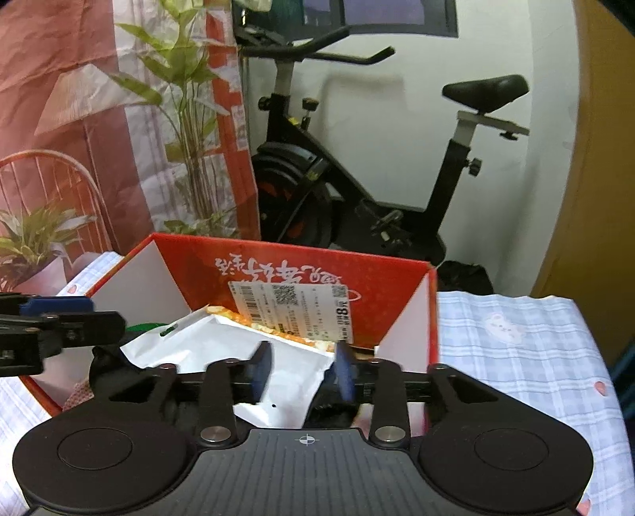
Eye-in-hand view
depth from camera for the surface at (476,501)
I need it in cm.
around 3.2 cm

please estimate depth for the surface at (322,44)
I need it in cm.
around 51.1 cm

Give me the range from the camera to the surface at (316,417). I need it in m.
around 0.166 m

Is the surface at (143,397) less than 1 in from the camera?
no

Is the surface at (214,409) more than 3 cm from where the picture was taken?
yes

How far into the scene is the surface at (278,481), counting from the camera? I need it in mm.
around 44 mm

